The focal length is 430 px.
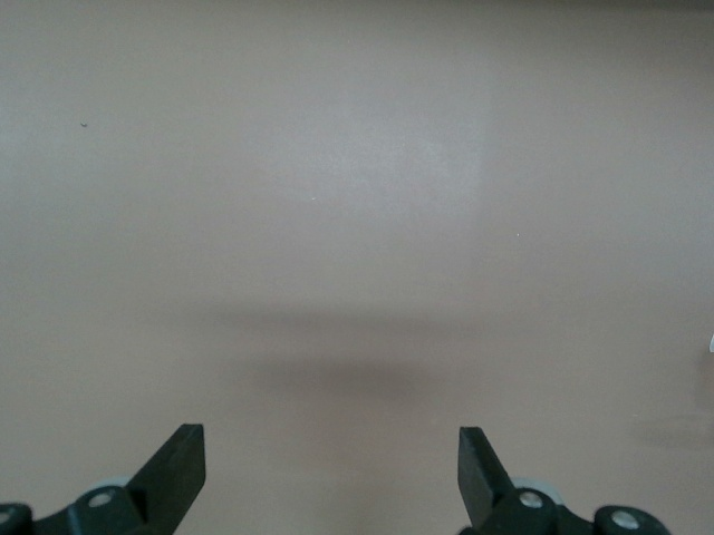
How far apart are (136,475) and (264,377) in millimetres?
485

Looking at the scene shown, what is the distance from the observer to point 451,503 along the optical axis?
2.031 ft

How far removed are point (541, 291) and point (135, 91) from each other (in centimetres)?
58.3

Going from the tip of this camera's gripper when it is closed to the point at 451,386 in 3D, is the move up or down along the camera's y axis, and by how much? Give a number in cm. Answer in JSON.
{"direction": "down", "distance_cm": 9.5}

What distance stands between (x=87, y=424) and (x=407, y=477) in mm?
455

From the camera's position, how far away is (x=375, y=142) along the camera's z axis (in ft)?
1.801

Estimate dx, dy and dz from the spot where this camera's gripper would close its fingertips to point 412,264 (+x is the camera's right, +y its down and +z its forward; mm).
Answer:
(78, -72, 407)

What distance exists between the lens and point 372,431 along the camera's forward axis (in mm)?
603

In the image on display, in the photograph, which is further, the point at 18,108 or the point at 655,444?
the point at 655,444

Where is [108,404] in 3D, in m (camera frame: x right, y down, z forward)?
(-0.349, 0.183, 0.594)

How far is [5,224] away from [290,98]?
1.335 ft

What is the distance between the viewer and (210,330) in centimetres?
58.1

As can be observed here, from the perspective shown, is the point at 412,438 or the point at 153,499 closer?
the point at 153,499

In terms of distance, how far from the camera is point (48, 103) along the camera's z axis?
53.9 centimetres

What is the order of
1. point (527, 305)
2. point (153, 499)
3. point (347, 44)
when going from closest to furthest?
point (153, 499), point (347, 44), point (527, 305)

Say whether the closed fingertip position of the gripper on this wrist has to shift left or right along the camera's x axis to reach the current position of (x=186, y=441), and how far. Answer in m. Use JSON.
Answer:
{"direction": "left", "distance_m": 0.046}

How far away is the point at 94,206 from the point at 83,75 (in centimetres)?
16.3

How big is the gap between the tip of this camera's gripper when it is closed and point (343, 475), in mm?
502

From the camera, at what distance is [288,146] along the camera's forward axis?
54.9cm

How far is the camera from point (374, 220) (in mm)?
563

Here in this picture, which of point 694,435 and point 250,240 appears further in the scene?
point 694,435

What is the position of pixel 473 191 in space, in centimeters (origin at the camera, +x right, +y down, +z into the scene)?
(14.6, -10.5, 55.8)

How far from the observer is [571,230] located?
56.6 cm

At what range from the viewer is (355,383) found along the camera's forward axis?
593 millimetres

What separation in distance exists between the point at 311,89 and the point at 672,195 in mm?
486

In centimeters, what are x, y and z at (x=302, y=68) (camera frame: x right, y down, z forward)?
(-7.2, -25.4, 53.6)

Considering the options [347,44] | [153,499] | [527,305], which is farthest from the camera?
[527,305]
